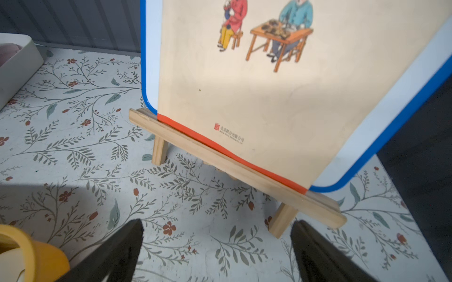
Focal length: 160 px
Approach-axis distance from fingertips to the easel, please. Answer: 1.3 inches.
By how much, and which way, is the easel off to the side of the gripper? Answer: I'd say 3.1 inches to the right.
